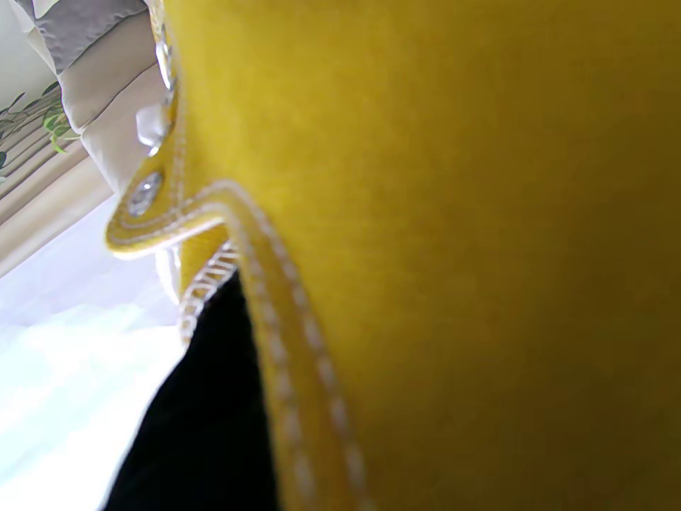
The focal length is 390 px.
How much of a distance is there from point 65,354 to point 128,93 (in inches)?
14.61

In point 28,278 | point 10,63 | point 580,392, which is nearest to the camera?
point 580,392

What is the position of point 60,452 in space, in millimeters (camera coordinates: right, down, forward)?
(-395, 277, 519)

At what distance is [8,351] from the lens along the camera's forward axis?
0.51 m

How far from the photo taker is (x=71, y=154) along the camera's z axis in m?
0.55

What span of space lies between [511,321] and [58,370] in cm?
63.6

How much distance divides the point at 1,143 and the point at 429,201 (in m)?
0.80

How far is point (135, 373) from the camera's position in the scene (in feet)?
1.65

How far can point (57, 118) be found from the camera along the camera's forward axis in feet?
1.89

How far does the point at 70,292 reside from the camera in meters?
0.50

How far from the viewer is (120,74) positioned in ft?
1.80

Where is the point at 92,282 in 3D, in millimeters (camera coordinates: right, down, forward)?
(-333, 36, 503)

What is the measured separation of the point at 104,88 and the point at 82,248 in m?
0.23

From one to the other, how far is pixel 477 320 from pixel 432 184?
0.066ft

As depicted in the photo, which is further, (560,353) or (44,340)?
(44,340)

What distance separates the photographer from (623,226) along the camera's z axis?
0.161 ft

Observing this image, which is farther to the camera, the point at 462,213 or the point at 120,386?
the point at 120,386

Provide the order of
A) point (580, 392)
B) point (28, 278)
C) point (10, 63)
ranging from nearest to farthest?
point (580, 392) < point (28, 278) < point (10, 63)

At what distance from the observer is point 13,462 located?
0.52 meters

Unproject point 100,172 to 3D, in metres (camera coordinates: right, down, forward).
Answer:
(-0.332, -0.114, 0.519)

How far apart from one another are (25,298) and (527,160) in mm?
645

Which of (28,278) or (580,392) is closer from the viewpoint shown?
(580,392)

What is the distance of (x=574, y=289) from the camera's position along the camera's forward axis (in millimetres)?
49
